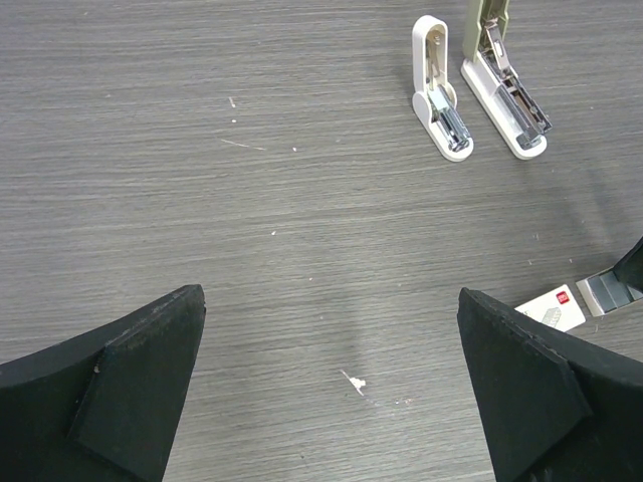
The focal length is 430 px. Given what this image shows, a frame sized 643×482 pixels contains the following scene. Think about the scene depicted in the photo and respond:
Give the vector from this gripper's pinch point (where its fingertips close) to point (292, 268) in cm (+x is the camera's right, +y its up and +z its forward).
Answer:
(-2.4, -0.2, 18.0)

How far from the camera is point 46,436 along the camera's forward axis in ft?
0.229

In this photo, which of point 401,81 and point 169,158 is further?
point 401,81

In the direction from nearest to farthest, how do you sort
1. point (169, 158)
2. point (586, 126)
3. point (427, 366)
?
point (427, 366) < point (169, 158) < point (586, 126)

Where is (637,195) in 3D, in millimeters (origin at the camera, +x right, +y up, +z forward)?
(268, 39, 355)

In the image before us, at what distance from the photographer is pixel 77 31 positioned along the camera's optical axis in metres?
0.374

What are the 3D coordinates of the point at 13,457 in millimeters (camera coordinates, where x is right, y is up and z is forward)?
(-44, -31, 64)

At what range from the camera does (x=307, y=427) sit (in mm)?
301

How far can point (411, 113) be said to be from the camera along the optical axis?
0.367 meters

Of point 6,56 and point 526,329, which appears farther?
point 6,56

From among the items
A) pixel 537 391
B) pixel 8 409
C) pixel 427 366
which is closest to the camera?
pixel 8 409

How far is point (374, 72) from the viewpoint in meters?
0.376

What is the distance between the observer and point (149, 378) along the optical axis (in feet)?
0.349

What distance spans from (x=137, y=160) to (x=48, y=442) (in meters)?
0.310

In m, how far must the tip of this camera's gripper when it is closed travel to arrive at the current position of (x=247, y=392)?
0.187

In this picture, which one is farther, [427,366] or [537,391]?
[427,366]

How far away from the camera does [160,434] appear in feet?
0.371

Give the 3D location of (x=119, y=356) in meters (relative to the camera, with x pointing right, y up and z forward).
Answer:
(-0.042, -0.024, 0.092)

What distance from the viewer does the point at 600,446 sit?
0.067 meters

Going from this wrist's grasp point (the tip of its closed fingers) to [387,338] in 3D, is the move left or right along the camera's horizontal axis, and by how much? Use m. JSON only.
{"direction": "right", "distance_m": 0.046}

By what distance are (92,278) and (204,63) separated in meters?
0.197

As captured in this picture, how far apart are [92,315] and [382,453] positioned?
22.7 cm

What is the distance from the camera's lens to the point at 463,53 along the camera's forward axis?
0.386 m

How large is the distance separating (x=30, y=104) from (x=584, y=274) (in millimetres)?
464

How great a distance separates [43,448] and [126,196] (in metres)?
0.297

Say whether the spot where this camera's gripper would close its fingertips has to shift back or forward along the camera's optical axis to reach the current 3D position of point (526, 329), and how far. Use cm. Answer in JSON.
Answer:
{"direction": "back", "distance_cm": 5.0}

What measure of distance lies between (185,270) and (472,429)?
23.8cm
